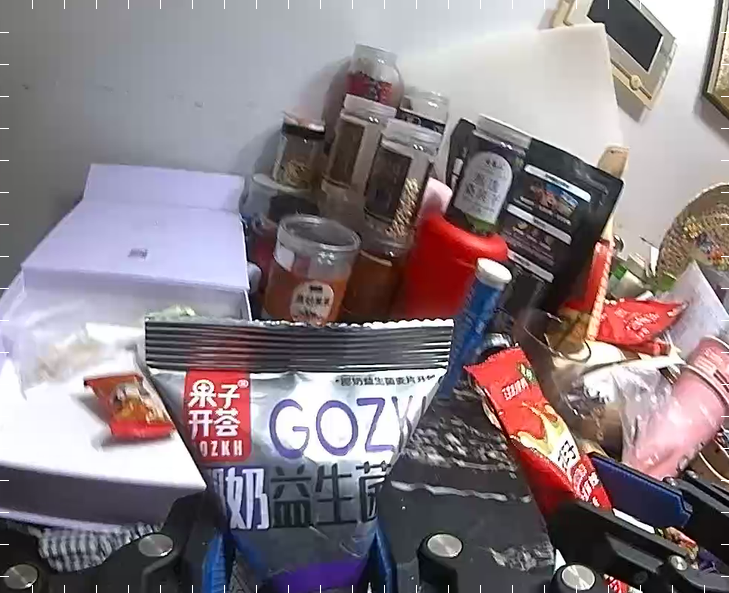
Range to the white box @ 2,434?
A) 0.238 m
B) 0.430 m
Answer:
A) 0.238 m
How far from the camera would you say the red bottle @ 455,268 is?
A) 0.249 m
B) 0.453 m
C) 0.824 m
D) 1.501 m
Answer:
B) 0.453 m
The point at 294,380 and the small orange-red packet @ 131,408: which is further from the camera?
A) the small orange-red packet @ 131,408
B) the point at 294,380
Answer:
A) the small orange-red packet @ 131,408
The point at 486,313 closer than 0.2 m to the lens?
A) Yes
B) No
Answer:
B) No
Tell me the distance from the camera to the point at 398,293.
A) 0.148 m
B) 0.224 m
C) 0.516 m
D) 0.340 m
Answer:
C) 0.516 m
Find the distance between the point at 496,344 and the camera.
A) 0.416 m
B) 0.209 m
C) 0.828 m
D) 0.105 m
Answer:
A) 0.416 m
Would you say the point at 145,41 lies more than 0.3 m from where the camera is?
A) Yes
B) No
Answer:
A) Yes
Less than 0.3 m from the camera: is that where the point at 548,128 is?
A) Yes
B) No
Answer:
B) No
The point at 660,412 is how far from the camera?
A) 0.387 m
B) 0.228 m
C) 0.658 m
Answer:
A) 0.387 m
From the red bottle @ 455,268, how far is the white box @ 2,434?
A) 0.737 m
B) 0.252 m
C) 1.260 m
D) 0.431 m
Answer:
D) 0.431 m
